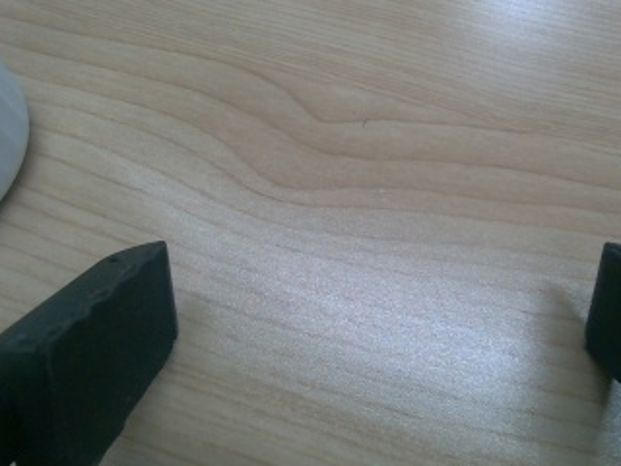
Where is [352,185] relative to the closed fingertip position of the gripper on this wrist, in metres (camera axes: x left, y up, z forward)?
(0.006, 0.019, 0.003)

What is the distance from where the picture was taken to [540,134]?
0.118 m

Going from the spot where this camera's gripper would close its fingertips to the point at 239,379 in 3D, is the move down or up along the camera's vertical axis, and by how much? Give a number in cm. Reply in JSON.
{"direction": "down", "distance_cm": 2.6}

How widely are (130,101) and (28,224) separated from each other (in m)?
0.046

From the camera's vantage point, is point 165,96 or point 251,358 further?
point 165,96

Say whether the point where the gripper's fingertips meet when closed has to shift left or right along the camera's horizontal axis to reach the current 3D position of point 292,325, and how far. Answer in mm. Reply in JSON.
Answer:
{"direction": "left", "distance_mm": 22}

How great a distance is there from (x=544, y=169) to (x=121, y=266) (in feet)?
0.352

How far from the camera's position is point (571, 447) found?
0.274ft

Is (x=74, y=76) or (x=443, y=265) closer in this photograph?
(x=443, y=265)

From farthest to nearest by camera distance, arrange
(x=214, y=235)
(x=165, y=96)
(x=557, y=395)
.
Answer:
(x=165, y=96) → (x=214, y=235) → (x=557, y=395)

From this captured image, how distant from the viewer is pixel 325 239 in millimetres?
108

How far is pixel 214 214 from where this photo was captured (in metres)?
0.113

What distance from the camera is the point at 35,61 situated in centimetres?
14.3

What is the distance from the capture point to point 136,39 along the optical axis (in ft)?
0.476

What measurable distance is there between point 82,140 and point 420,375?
113 millimetres

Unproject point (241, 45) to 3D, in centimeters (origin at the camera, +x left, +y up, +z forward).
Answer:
(2.2, 6.2, 14.1)

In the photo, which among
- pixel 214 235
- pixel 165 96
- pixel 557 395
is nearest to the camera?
pixel 557 395

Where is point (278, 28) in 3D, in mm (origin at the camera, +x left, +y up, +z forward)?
(11, 69, 144)

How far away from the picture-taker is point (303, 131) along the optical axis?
12.4 centimetres

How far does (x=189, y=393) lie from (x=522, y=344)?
0.076 m

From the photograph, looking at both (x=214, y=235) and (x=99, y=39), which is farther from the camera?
(x=99, y=39)

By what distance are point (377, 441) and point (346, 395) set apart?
0.011 metres

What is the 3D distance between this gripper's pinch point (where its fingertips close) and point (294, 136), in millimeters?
42

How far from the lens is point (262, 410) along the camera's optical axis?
0.092 meters

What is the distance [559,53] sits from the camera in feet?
0.429

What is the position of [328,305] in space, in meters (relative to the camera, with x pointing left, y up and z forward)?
(-0.005, -0.017, 0.101)

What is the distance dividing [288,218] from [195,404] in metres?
0.049
